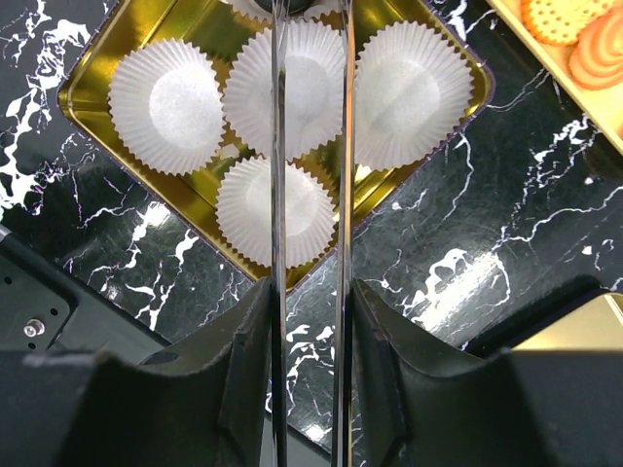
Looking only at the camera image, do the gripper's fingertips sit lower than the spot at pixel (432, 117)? Yes.
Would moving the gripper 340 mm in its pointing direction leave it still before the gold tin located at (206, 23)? No.
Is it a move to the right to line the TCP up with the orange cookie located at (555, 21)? Yes.
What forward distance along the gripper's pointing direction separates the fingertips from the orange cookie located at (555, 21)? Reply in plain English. About 145 mm.
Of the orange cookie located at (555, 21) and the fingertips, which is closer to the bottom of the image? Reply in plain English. The fingertips are closer to the bottom edge than the orange cookie located at (555, 21).
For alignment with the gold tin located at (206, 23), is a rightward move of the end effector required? No.
